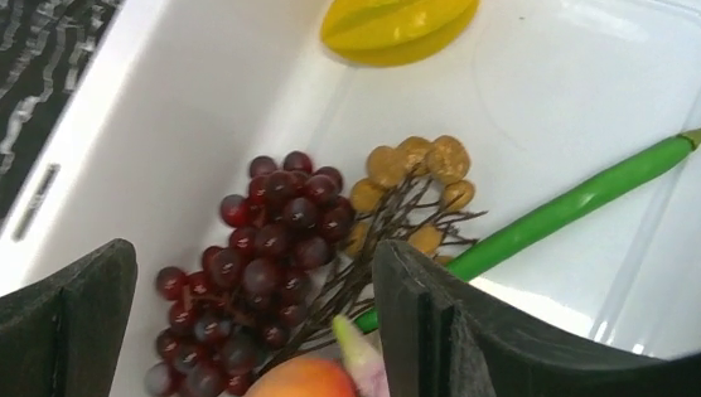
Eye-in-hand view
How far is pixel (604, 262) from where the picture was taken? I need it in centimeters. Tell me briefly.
The distance between the lens and pixel (604, 262) is 32.0 cm.
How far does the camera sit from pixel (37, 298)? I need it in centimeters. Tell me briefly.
The estimated depth of pixel (37, 298) from the camera is 9.2 cm.
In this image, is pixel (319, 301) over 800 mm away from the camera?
Nope
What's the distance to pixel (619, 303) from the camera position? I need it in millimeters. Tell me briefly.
The range from the camera to pixel (619, 303) is 315 mm.
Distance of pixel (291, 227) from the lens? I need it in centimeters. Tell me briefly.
The depth of pixel (291, 227) is 30.0 cm.
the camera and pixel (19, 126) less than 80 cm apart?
Yep
